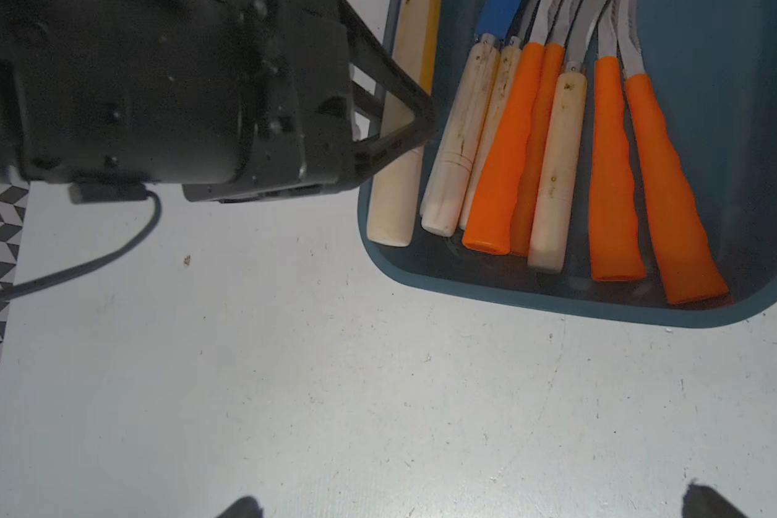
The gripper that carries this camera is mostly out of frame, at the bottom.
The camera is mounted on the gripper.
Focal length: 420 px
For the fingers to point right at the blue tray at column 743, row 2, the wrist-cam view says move up.
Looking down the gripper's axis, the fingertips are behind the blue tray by 241 mm.
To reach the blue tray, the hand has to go right.
